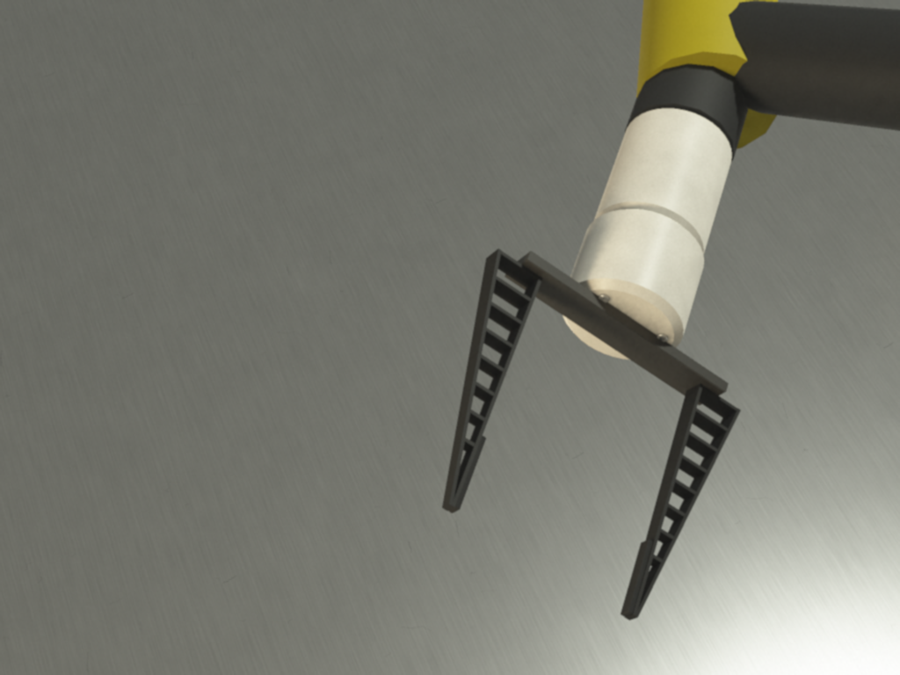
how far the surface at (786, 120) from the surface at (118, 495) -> Close to 0.93 metres.
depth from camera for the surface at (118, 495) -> Somewhere near 1.50 metres.
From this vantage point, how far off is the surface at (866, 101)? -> Estimated at 0.68 metres.
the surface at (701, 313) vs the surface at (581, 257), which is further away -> I'd go with the surface at (701, 313).
